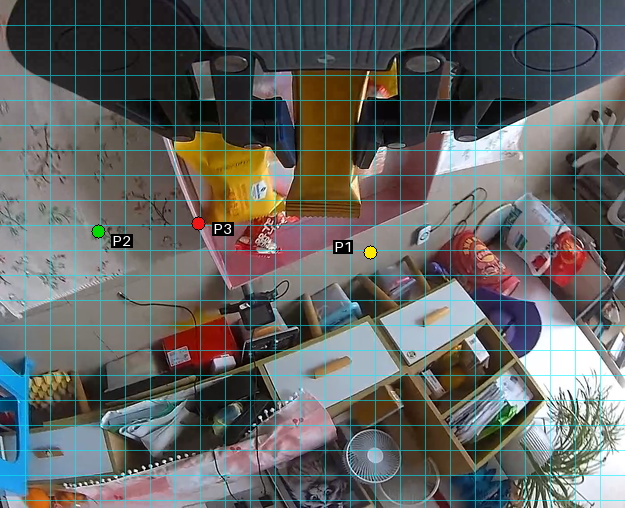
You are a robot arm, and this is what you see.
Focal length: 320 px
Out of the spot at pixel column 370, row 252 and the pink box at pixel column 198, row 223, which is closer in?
The pink box at pixel column 198, row 223.

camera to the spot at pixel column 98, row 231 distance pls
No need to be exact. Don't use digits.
Twenty-five centimetres.

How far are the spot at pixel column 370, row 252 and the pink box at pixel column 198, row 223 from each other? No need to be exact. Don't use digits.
Ninety-three centimetres.

